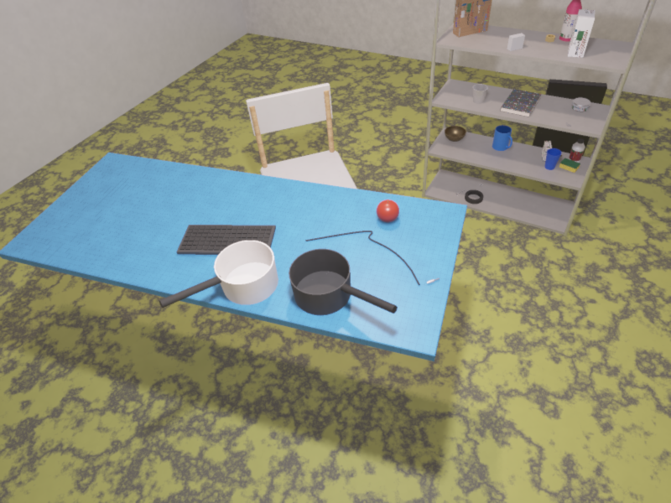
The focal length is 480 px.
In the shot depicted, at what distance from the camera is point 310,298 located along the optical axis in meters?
1.263

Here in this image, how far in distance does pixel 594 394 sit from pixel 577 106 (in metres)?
1.383

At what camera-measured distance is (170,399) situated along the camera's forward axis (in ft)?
7.101

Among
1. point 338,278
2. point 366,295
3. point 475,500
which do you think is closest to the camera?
point 366,295

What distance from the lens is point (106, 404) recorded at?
7.122 ft

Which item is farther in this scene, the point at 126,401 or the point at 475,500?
the point at 126,401

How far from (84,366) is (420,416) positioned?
162.3cm

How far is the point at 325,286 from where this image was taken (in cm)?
138.4

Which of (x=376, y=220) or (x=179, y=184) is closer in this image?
(x=376, y=220)

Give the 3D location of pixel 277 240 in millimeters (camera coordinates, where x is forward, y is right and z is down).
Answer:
(1541, -189, -37)

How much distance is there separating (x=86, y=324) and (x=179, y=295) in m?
1.563

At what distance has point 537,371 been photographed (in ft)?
6.969

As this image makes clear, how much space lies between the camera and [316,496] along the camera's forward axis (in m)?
1.831

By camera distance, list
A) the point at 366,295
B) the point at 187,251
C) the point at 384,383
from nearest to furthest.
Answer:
the point at 366,295 < the point at 187,251 < the point at 384,383

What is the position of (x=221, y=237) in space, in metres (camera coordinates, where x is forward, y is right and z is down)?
(1.548, -0.370, -0.045)

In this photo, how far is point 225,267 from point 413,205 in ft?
2.142

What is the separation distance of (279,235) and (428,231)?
47.9cm

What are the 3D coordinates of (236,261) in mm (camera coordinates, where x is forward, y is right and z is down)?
(1450, -301, 32)

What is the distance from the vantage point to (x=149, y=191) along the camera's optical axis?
5.824 feet

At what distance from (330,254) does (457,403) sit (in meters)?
1.083

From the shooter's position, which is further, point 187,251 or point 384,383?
point 384,383

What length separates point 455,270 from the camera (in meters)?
2.573

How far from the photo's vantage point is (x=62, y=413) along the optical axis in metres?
2.155
